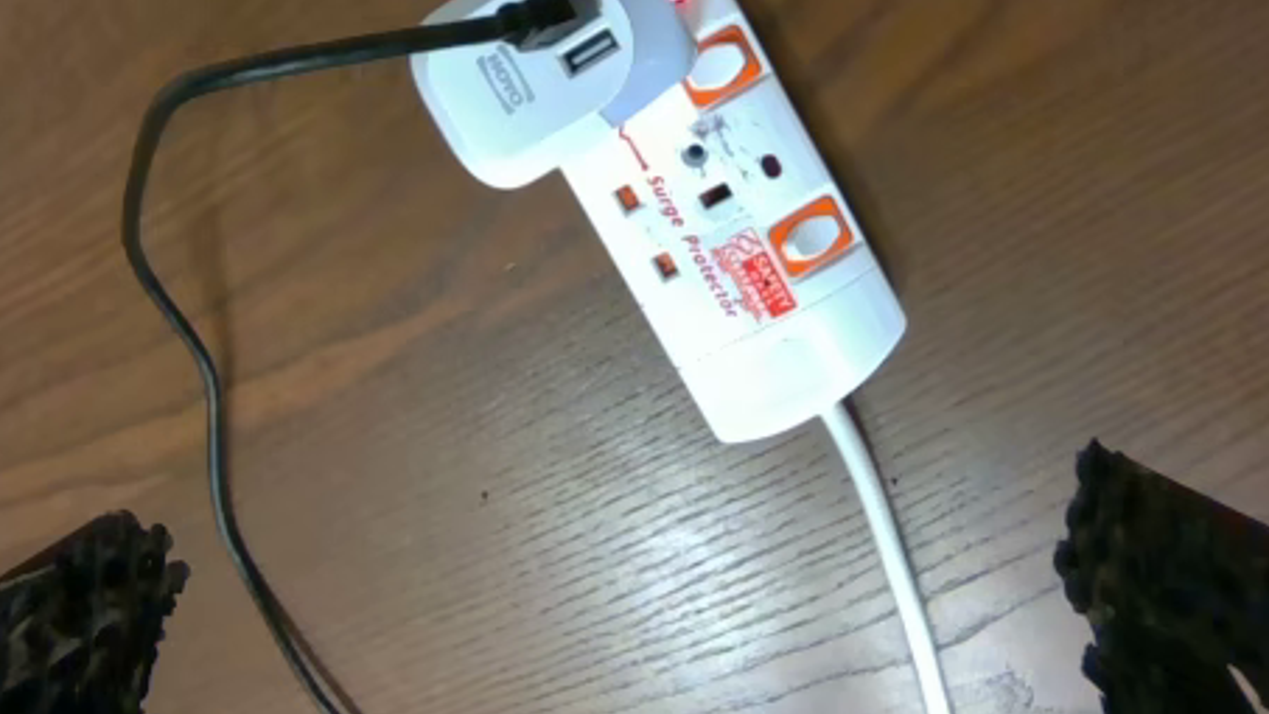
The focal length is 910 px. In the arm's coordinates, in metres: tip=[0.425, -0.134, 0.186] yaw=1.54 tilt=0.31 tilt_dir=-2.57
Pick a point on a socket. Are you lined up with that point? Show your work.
Socket: at (740, 261)
Spot straight below the gripper: (688, 250)
Gap right in the picture ≈ 0.014 m
Gap up in the picture ≈ -0.003 m
Picture right, in the arm's axes = (cos(yaw), sin(yaw)) = (cos(1.54), sin(1.54)) = (0.031, 1.000)
Picture up, in the arm's axes = (-sin(yaw), cos(yaw)) = (-1.000, 0.031)
Move = gap right × picture right + gap up × picture up = 0.014 × (0.031, 1.000) + (-0.003) × (-1.000, 0.031) = (0.003, 0.014) m
Target = tip + move = (0.425, -0.134) + (0.003, 0.014) = (0.428, -0.120) m
Length of the move = √(0.003² + 0.014²) = 0.014 m
Lined up (within 0.02 m)? 0.014 < 0.02, so yes
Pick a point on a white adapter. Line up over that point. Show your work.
White adapter: at (516, 93)
Spot straight below the gripper: (688, 250)
Gap right in the picture ≈ -0.041 m
Gap up in the picture ≈ 0.045 m
Picture right, in the arm's axes = (cos(yaw), sin(yaw)) = (cos(1.54), sin(1.54)) = (0.031, 1.000)
Picture up, in the arm's axes = (-sin(yaw), cos(yaw)) = (-1.000, 0.031)
Move = gap right × picture right + gap up × picture up = -0.041 × (0.031, 1.000) + 0.045 × (-1.000, 0.031) = (-0.046, -0.040) m
Target = tip + move = (0.425, -0.134) + (-0.046, -0.040) = (0.379, -0.174) m
Length of the move = √((-0.046)² + (-0.040)²) = 0.061 m
Lined up before moving (within 0.02 m)? 0.061 ≥ 0.02, so no
